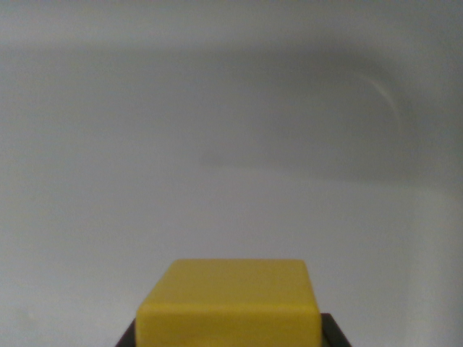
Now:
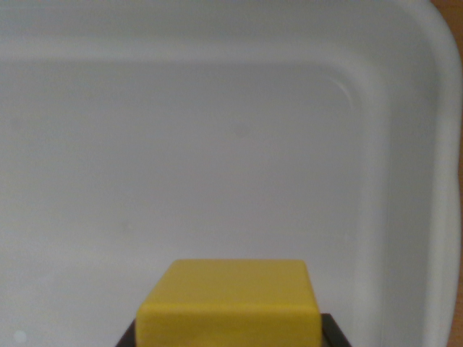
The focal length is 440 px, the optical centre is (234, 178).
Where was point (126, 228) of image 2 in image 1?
[18, 315]
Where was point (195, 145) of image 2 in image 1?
[130, 180]
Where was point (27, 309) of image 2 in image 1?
out of view
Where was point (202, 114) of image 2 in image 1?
[142, 128]
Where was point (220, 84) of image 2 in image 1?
[171, 76]
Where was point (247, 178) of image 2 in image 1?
[217, 239]
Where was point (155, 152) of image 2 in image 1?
[63, 191]
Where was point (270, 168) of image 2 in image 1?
[257, 221]
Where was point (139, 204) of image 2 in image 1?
[37, 278]
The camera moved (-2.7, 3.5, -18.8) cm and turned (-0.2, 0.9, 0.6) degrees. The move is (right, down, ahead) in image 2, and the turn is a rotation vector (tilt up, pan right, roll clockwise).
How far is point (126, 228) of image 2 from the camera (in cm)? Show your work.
Match in image 1: (18, 315)
Lens distortion: small
Without the rotation = (18, 315) rotated by (0.2, -0.9, -0.6) degrees = (11, 317)
Shift in x = 11 - 126 = -115 px
Pixels from centre = 11 - 234 = -223 px
Depth = (focal length * move right - pixels from centre * move ahead) / shift = (440 * (-2.7) - (-223) * (-18.8)) / (-115) = (-1188 - 4192.4) / (-115) = -5380.4 / (-115) = 46.8 cm
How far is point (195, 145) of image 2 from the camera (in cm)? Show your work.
Match in image 1: (130, 180)
Lens distortion: small
Without the rotation = (130, 180) rotated by (0.2, -0.9, -0.6) degrees = (123, 180)
Shift in x = 123 - 195 = -72 px
Pixels from centre = 123 - 234 = -111 px
Depth = (focal length * move right - pixels from centre * move ahead) / shift = (440 * (-2.7) - (-111) * (-18.8)) / (-72) = (-1188 - 2086.8) / (-72) = -3274.8 / (-72) = 45.5 cm
